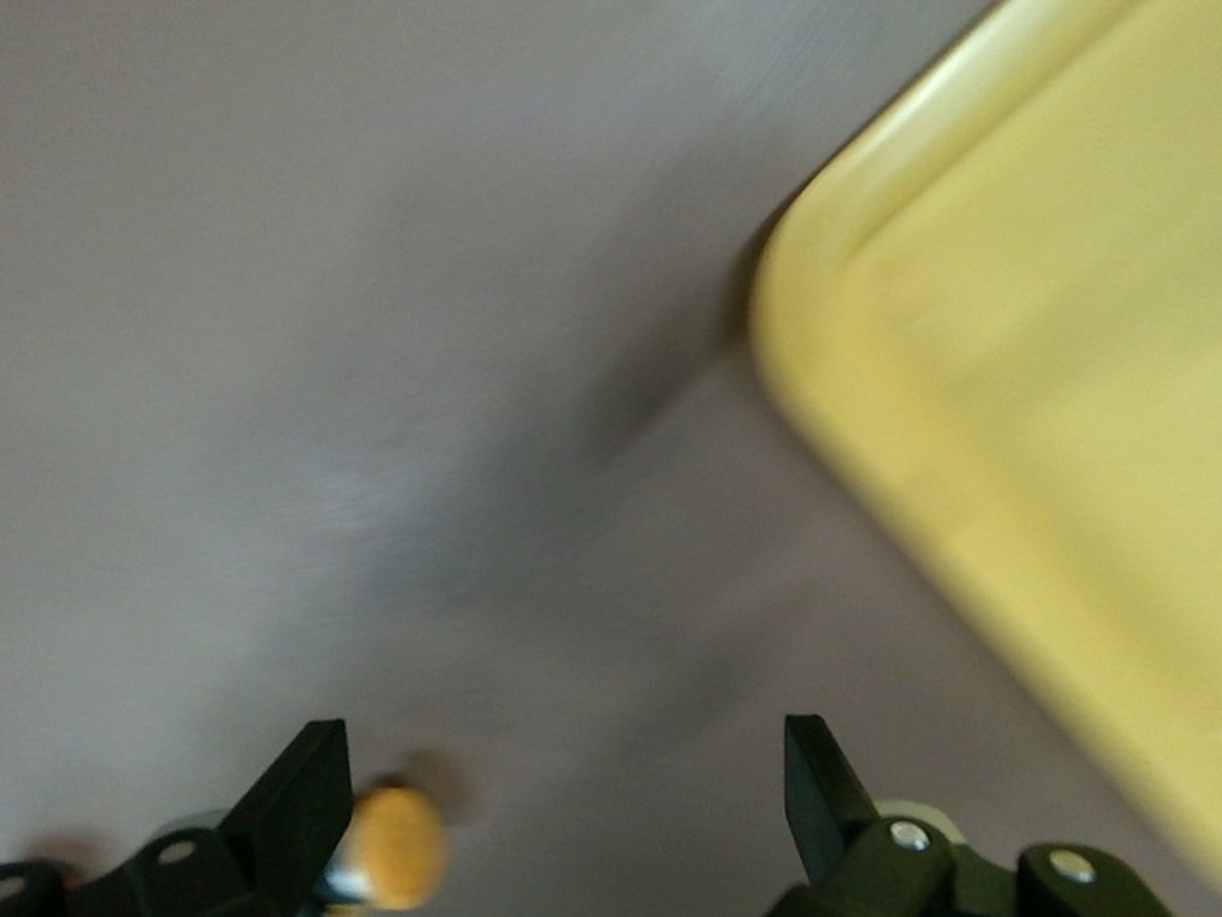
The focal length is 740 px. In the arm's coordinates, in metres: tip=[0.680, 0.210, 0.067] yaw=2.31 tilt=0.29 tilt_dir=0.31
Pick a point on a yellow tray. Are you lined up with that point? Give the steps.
Yellow tray: at (986, 319)
Where the gripper would land: (605, 572)
Gap right in the image ≈ 0.100 m
Gap up in the image ≈ 0.080 m
Image right, in the arm's axes = (cos(yaw), sin(yaw)) = (cos(2.31), sin(2.31)) = (-0.674, 0.739)
Image up, in the arm's axes = (-sin(yaw), cos(yaw)) = (-0.739, -0.674)
Move = gap right · image right + gap up · image up = 0.100 · (-0.674, 0.739) + 0.080 · (-0.739, -0.674) = (-0.127, 0.020) m
Target = tip + move = (0.680, 0.210) + (-0.127, 0.020) = (0.553, 0.230) m
Length of the move = √((-0.127)² + 0.020²) = 0.129 m
Lined up (within 0.02 m)? 0.129 ≥ 0.02, so no
